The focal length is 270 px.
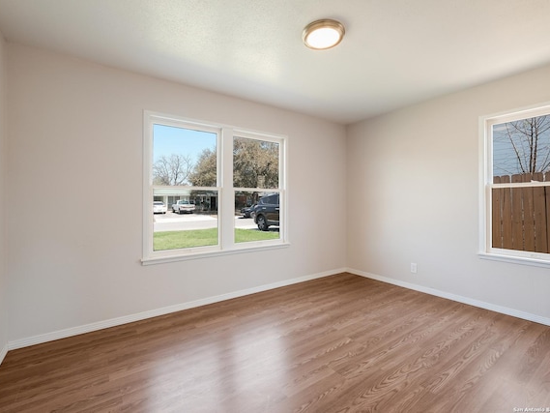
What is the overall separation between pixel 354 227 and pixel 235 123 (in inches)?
106

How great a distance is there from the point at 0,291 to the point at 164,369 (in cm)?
150

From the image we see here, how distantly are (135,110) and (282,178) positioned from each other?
2.11m

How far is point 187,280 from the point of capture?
334 cm

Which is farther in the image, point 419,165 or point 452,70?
point 419,165

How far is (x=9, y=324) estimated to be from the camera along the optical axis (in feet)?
8.11

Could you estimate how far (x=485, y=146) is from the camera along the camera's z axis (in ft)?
10.4

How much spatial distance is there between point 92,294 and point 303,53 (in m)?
3.11

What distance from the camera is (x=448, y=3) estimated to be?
1879 millimetres

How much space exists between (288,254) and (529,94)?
3.48 metres

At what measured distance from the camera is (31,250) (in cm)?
254

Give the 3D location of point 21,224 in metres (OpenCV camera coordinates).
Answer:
(-2.22, 0.16, 2.51)

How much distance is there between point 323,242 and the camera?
4.65 meters

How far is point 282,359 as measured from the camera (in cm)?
222

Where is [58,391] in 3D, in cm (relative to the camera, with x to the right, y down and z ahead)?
(-146, 125, 192)

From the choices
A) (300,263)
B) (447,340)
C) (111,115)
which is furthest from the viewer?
(300,263)

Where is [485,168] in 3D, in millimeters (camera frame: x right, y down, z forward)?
(2538, -454, 3176)

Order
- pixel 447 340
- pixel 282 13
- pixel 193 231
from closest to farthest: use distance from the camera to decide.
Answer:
pixel 282 13 → pixel 447 340 → pixel 193 231

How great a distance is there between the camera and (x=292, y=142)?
4.25 m

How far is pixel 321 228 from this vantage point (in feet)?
15.1

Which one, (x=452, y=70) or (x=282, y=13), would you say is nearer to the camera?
(x=282, y=13)

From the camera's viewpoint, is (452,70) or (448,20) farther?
(452,70)

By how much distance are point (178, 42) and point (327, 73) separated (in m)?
1.52
